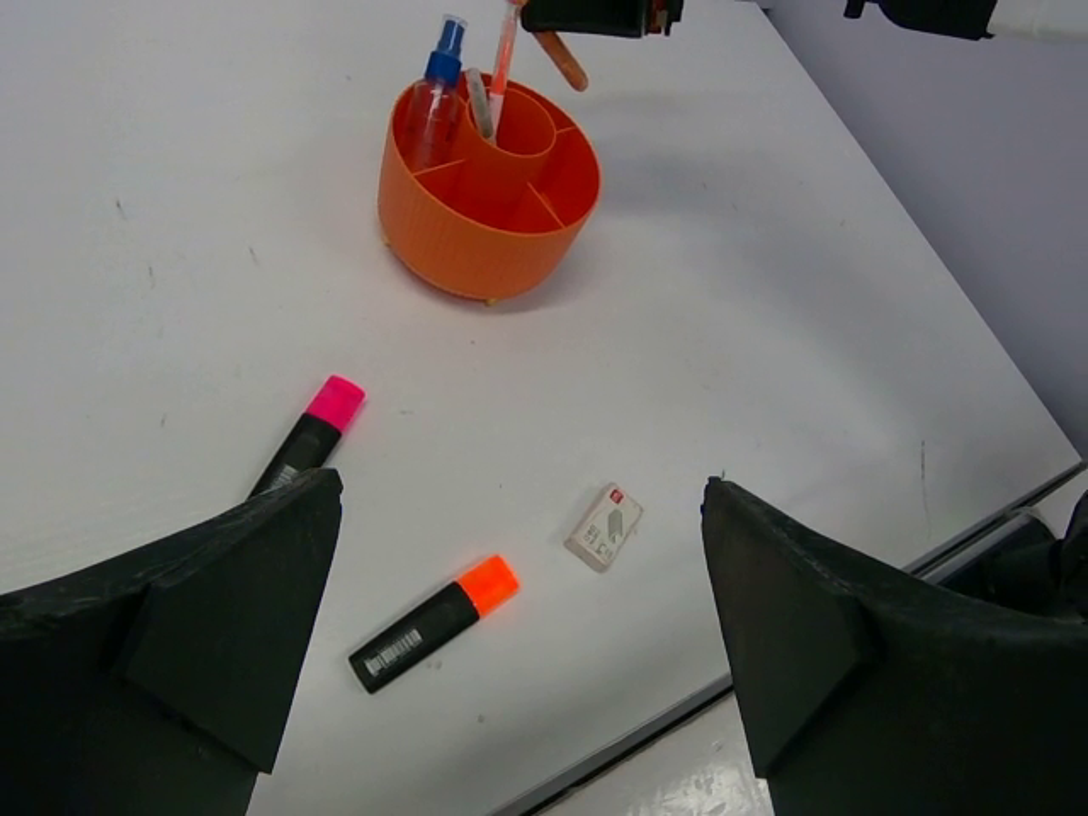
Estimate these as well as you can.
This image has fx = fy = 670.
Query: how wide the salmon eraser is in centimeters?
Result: My estimate is 3.2 cm.
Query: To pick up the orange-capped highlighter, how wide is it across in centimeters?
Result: Just about 2.6 cm.
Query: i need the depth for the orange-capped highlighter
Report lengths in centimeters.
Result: Looks like 38.7 cm.
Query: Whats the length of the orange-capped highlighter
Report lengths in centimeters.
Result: 10.4 cm end to end.
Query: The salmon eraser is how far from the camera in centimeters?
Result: The depth is 45.9 cm.
